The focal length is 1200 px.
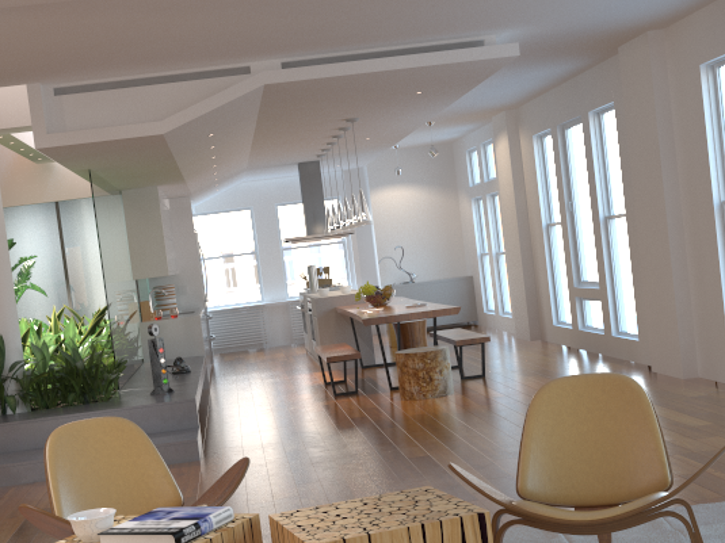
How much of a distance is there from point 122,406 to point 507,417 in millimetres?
2819

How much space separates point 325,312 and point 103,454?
8.51 m

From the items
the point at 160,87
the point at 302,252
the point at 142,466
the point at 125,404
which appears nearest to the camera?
the point at 142,466

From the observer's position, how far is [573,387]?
461 centimetres

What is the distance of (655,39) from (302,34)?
317 centimetres

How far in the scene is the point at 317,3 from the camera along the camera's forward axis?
22.3 feet

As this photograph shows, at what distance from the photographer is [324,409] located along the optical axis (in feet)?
33.4

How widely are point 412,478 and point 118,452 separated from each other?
86.2 inches

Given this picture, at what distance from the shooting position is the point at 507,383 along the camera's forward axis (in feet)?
34.4

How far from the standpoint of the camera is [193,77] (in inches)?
333

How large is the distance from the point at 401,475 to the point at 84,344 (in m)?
4.14

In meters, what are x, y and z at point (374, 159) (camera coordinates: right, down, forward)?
(0.16, -1.55, 16.72)

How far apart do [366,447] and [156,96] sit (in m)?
2.84

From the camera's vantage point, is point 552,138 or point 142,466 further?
point 552,138

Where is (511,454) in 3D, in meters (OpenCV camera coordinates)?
(0.88, 1.09, 7.13)

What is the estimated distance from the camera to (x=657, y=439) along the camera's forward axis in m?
4.37

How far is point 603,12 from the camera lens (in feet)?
27.4

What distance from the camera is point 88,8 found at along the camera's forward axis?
617 centimetres

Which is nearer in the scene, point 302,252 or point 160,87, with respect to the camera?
point 160,87

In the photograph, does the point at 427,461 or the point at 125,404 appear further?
the point at 125,404

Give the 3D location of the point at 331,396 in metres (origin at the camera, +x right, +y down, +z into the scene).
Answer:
(-0.29, 1.16, 11.09)

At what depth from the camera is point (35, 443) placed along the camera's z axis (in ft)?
28.5

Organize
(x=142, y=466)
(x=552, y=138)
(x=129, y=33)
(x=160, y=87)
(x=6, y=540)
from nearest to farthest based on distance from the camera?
(x=142, y=466) → (x=6, y=540) → (x=129, y=33) → (x=160, y=87) → (x=552, y=138)
